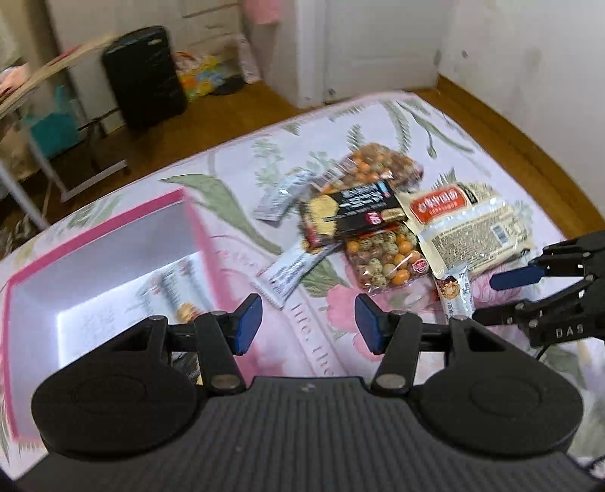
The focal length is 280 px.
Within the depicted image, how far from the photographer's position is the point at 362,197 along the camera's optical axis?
0.317 metres

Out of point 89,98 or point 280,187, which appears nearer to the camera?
point 280,187

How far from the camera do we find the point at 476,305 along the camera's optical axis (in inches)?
11.34

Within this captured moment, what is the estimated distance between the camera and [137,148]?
1.173 meters

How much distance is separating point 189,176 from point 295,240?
0.216 m

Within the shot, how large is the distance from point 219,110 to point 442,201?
1332 mm

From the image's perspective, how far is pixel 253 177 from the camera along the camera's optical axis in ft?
1.344

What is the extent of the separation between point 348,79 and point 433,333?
4.764 ft

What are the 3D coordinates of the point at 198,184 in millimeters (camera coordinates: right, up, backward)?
(-165, 75, -406)

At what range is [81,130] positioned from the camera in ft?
3.456

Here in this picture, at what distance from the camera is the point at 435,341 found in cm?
9.0

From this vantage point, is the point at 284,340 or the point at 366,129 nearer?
the point at 284,340

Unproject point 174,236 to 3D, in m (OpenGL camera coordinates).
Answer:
(-0.149, -0.003, -0.298)

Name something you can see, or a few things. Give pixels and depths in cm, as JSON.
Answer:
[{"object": "floral bedspread", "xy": [235, 159], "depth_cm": 43.9}, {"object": "black cracker pack", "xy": [351, 211], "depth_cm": 30.9}, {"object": "beige packet", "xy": [469, 226], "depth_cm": 30.5}, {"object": "pink box", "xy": [113, 223], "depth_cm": 24.4}, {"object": "small bar", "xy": [456, 291], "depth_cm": 25.5}]

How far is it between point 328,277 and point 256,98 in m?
1.373

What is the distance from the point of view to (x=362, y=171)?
1.193 feet

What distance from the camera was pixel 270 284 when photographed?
29.4 centimetres

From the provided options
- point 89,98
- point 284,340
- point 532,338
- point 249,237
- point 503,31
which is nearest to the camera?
point 532,338
